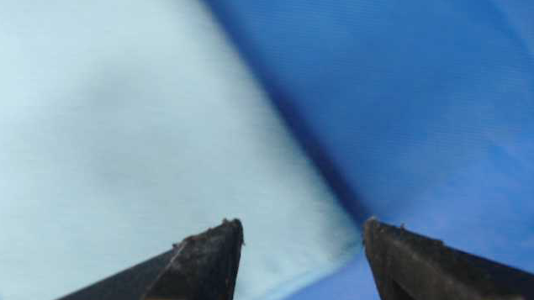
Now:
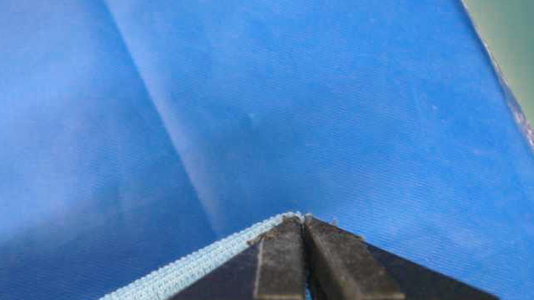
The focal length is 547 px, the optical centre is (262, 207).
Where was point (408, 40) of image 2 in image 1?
out of view
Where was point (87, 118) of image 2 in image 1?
out of view
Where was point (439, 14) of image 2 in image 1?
out of view
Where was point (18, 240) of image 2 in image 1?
out of view
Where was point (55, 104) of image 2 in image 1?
out of view
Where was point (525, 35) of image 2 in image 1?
out of view
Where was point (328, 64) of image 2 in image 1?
out of view
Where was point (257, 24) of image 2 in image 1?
out of view
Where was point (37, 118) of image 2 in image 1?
out of view
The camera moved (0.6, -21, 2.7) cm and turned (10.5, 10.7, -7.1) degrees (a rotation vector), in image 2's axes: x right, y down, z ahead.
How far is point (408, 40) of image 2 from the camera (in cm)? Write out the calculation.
Match in image 1: out of view, so can't triangulate
Estimated depth: about 27.5 cm
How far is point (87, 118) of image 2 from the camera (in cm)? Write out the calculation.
Match in image 1: out of view, so can't triangulate
Estimated depth: about 24.3 cm
